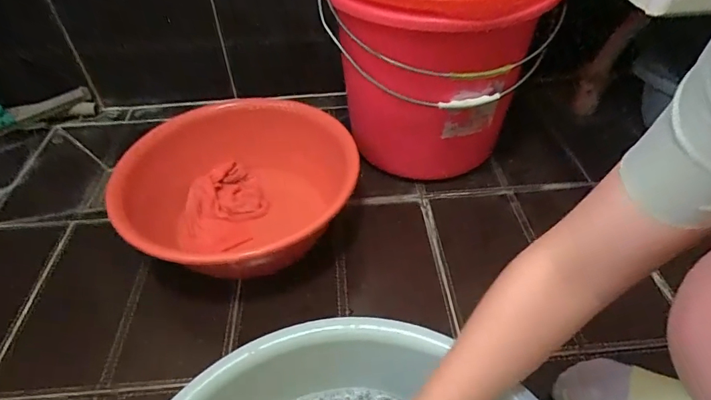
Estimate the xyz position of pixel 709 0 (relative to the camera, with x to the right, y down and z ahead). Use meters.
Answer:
(0.340, -0.192, 0.418)

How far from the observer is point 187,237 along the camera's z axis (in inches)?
25.59

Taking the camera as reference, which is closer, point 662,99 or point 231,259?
point 231,259

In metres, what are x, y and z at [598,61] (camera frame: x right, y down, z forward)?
(0.474, -0.271, 0.849)

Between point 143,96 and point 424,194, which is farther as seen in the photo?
point 143,96

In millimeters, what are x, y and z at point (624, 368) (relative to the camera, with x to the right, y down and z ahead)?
(310, 194, 501)

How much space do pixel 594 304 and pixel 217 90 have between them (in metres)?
0.95

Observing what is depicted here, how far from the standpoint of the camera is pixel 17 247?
0.73 metres

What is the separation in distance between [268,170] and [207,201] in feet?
0.39

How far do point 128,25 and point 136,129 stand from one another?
0.729ft

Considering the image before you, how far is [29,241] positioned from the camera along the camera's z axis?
73.4 centimetres

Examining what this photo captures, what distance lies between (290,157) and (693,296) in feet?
2.03

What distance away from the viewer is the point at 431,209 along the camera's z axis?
73.7 cm

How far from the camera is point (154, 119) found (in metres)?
0.96

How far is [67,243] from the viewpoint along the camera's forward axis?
0.70 m

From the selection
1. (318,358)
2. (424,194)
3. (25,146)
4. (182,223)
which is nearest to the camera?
(318,358)

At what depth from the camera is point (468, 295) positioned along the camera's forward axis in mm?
702

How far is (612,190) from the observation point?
29.6 centimetres

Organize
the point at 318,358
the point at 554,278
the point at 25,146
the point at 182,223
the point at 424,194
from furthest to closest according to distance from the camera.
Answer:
1. the point at 25,146
2. the point at 424,194
3. the point at 182,223
4. the point at 318,358
5. the point at 554,278

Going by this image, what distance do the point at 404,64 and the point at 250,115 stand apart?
0.32m

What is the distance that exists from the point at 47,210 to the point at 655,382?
959mm

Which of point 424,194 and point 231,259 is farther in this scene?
point 424,194

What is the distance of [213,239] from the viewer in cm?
66.7
